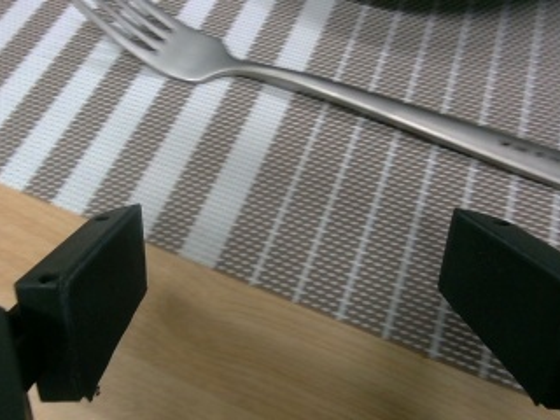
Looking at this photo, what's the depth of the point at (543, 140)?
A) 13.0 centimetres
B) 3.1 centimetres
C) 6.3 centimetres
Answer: A
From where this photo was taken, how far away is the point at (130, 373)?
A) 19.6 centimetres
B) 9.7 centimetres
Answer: B
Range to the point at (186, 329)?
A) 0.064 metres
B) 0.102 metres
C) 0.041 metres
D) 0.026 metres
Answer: B
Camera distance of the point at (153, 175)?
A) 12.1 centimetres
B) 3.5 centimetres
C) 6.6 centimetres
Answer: A
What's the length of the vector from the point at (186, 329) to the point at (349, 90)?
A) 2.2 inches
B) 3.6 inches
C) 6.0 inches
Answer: B
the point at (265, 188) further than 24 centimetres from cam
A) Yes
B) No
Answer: B
